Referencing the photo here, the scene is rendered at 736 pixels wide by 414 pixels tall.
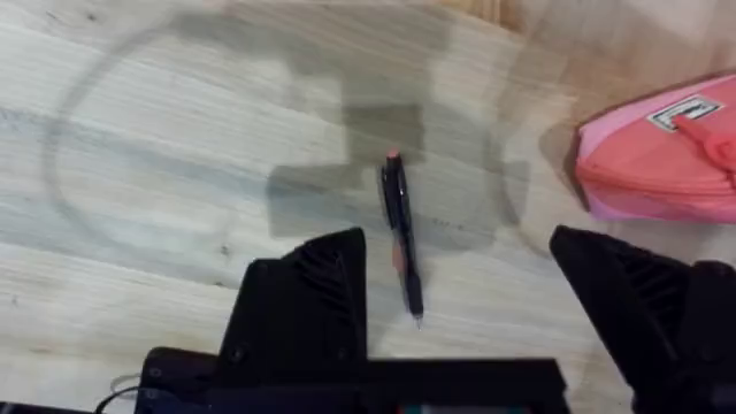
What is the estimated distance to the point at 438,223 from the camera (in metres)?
0.314

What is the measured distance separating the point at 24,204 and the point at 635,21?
0.423 m

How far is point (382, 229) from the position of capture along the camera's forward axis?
30.9cm

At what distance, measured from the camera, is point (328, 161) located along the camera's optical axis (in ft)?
0.943

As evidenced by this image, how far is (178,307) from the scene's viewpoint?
308 mm

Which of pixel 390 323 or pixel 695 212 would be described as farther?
pixel 390 323

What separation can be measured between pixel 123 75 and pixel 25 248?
5.35 inches

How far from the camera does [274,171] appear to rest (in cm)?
28.5

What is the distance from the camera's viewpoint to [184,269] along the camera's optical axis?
299mm

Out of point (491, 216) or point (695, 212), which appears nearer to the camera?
point (695, 212)

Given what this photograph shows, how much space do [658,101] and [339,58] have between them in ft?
0.716

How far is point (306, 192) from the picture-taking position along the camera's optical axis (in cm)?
29.2

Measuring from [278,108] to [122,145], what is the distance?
3.99 inches

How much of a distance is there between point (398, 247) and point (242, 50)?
0.172m

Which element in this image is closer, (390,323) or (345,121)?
(345,121)

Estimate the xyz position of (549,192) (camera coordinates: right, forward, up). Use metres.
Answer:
(0.140, 0.318, 0.014)

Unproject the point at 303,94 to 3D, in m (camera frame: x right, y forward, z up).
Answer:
(-0.040, 0.271, 0.075)

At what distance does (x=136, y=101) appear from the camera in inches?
10.20

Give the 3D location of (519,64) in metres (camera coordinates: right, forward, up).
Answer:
(0.105, 0.284, 0.099)

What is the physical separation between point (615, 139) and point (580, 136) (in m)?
0.032

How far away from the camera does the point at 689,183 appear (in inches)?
9.31
